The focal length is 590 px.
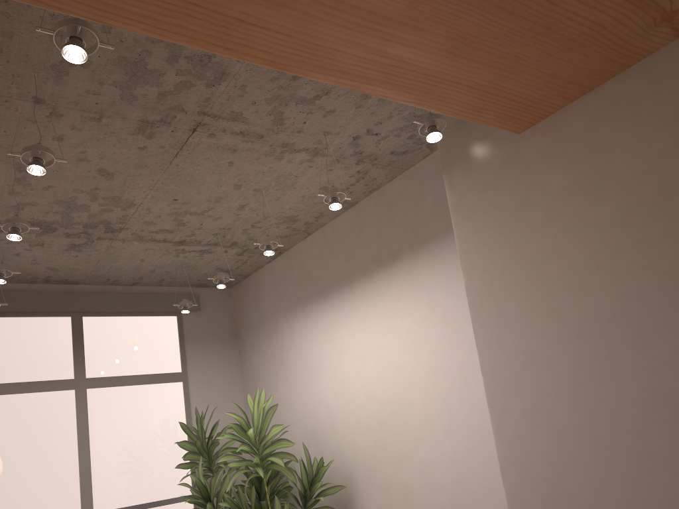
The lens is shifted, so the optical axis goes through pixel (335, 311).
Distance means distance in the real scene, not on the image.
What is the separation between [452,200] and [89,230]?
113 inches

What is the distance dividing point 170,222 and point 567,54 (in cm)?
321

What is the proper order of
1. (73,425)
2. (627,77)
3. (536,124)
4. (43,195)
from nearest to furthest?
1. (627,77)
2. (536,124)
3. (43,195)
4. (73,425)

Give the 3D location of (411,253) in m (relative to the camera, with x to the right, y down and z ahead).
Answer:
(0.53, -0.40, 4.09)

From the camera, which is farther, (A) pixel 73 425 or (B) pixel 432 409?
(A) pixel 73 425

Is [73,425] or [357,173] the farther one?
[73,425]

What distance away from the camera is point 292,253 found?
5.44 m

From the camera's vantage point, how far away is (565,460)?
2.30 meters

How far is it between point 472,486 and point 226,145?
255cm

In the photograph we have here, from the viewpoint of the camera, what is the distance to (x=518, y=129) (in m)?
2.43

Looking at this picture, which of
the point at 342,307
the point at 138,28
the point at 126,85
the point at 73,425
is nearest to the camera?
the point at 138,28

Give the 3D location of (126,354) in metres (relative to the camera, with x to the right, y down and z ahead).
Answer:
(-2.03, 0.43, 5.70)

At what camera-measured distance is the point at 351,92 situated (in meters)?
3.07

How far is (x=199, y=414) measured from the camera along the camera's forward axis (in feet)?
18.0

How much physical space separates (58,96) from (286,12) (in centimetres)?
168

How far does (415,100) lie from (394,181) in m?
2.15

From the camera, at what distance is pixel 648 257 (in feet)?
6.66

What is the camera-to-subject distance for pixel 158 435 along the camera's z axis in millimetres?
5679

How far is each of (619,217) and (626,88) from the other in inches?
18.0

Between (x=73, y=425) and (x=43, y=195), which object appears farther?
(x=73, y=425)

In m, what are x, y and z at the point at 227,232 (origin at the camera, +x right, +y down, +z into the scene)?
(-0.89, -0.65, 4.81)

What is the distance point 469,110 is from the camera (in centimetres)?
222

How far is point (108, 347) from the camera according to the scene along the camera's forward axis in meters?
5.62
